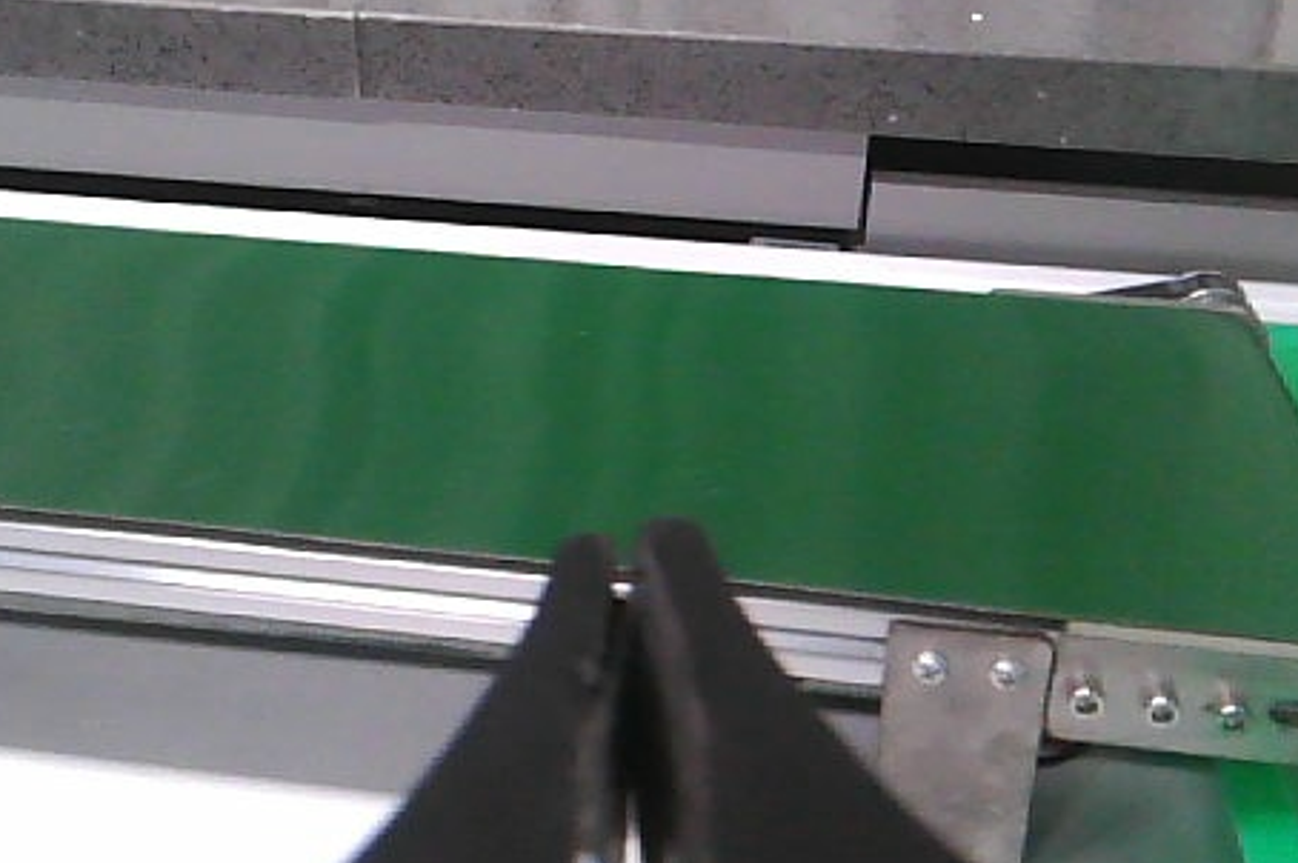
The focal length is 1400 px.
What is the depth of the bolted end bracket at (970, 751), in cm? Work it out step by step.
Actual span ~ 3.3 cm
Edges: (881, 740), (1037, 760)
Span in pixels = sqrt((1037 - 881)**2 + (760 - 740)**2) = 157 px
Depth = focal length * actual span / span in pixels = 1400 * 3.3 / 157 = 29.4 cm
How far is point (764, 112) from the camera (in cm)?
58.8
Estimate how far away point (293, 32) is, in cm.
60.4
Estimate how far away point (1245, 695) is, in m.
0.29
